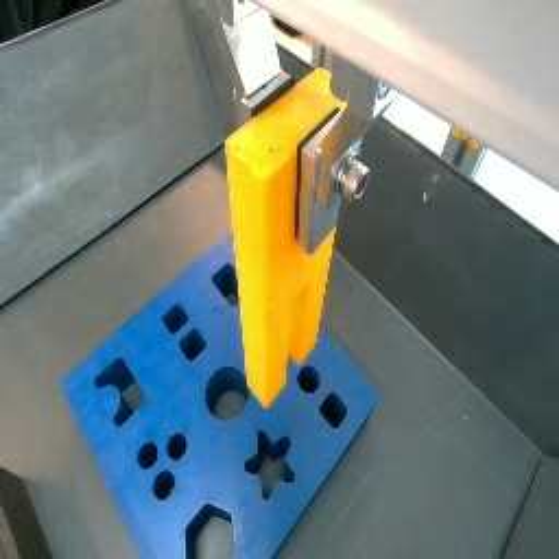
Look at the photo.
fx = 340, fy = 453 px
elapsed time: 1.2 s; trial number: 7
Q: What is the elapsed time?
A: 1.2 s
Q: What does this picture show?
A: A metal gripper holds a yellow two-pronged piece above a blue board with variously shaped holes, inside a grey bin.
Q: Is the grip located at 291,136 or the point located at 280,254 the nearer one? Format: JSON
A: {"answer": "grip"}
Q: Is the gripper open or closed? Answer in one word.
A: Closed
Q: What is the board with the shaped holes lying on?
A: The grey bin floor
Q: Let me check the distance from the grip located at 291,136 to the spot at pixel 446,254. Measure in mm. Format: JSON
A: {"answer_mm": 314}
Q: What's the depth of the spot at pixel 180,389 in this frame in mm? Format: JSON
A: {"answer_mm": 337}
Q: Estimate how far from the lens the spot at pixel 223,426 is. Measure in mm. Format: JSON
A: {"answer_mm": 322}
